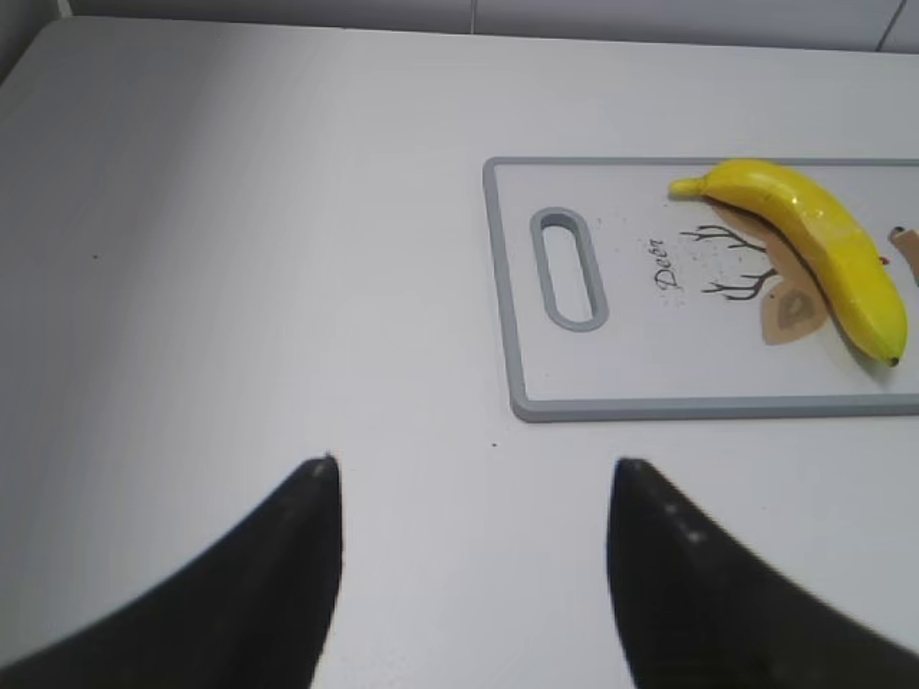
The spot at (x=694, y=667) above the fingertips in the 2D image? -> No.
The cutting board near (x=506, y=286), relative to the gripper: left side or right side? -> Right.
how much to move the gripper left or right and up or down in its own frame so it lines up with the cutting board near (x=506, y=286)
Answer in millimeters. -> Right 24 mm / down 63 mm.
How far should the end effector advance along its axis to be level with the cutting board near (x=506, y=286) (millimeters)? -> 332 mm.
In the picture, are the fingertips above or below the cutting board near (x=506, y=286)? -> Below.
